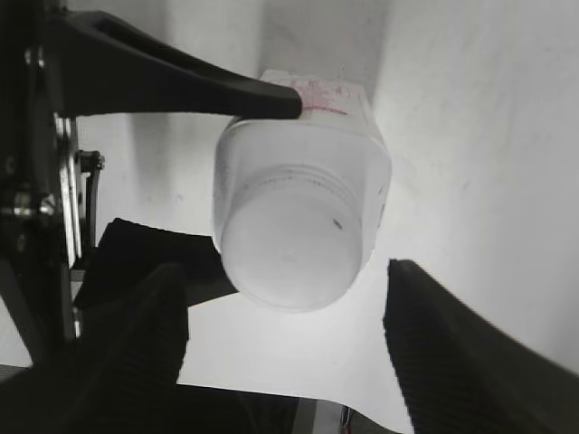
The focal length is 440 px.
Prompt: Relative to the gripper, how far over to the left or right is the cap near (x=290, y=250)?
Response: right 0.1 centimeters

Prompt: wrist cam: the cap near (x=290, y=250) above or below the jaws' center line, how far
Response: up 1.2 centimeters

